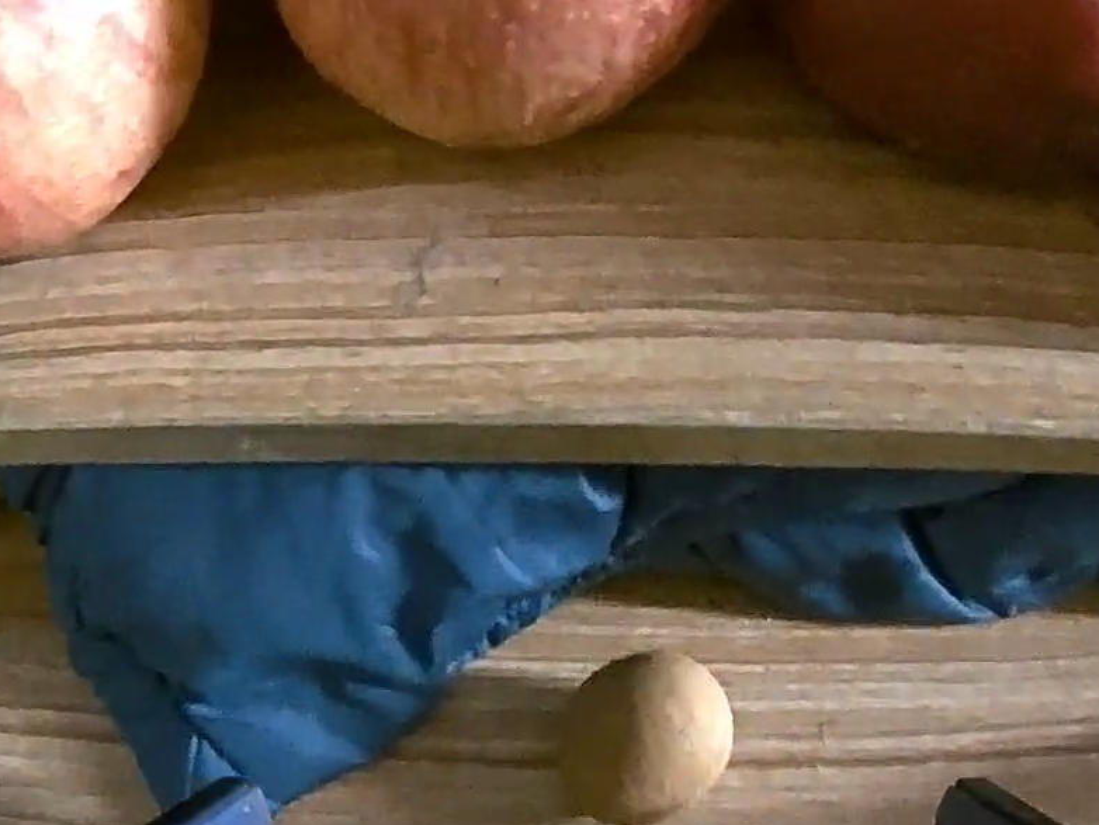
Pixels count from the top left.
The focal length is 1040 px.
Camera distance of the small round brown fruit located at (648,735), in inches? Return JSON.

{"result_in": 6.3}

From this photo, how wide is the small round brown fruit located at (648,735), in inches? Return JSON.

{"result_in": 1.2}

